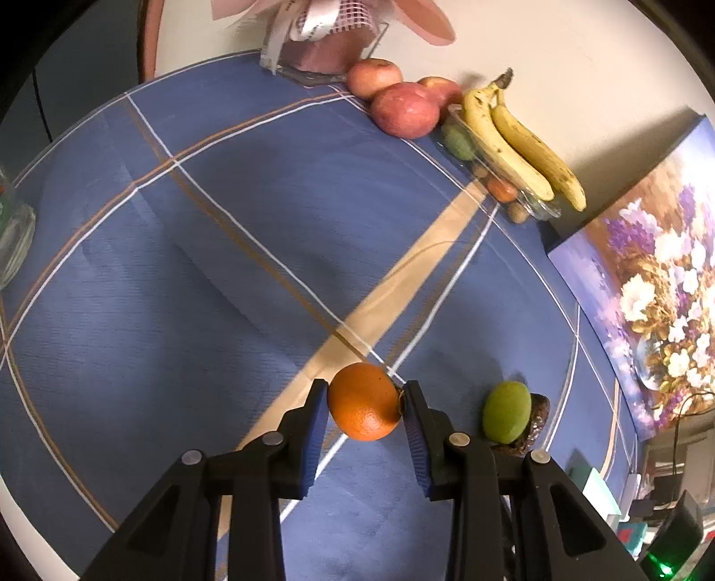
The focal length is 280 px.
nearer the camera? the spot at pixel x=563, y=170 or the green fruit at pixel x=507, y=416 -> The green fruit at pixel x=507, y=416.
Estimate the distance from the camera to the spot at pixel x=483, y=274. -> ~24.2 cm.
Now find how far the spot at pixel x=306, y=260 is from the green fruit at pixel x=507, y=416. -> ~18.3 cm.
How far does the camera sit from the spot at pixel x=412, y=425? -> ~9.0 cm.
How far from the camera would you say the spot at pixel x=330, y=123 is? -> ~23.7 cm.
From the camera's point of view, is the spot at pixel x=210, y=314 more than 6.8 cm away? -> Yes.
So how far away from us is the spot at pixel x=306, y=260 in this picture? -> ~18.0 cm.
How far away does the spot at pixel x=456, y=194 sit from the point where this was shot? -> ~26.9 cm.
